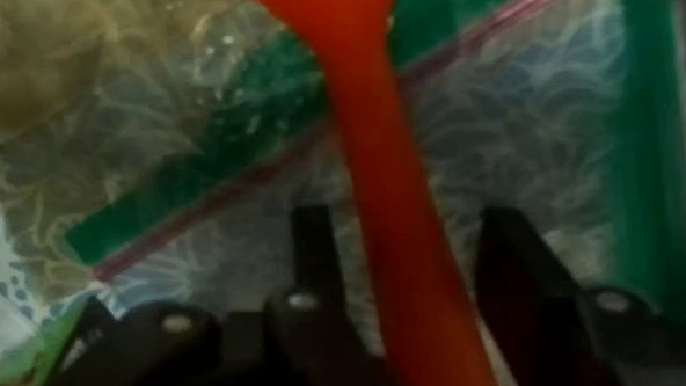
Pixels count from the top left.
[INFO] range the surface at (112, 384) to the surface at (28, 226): 8.0 centimetres
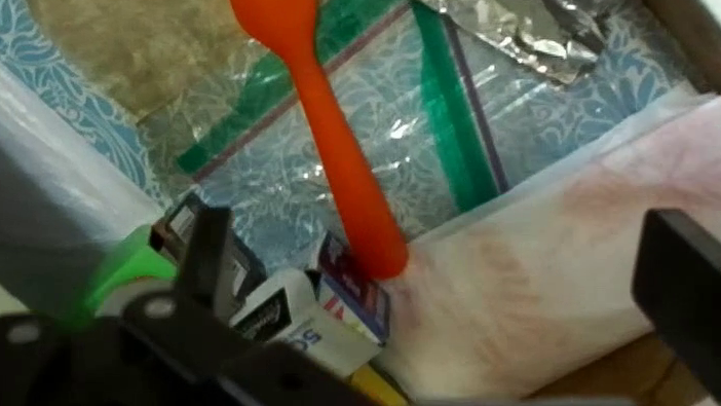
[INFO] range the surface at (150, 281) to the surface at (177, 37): 10.0 centimetres
